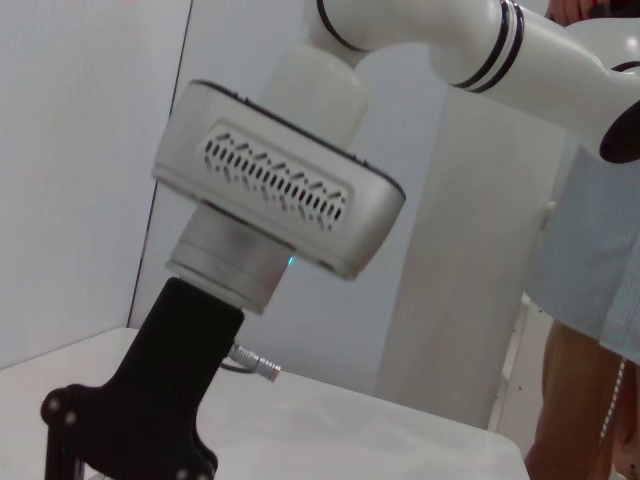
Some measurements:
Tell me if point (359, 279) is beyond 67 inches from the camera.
Nope
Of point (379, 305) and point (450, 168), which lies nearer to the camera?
point (379, 305)
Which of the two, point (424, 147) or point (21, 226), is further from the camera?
point (424, 147)
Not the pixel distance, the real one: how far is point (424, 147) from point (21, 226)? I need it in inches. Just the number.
21.2
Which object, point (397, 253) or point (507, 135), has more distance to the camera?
point (507, 135)
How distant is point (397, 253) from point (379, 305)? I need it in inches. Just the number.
3.2
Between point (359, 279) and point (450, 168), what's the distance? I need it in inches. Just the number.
38.9
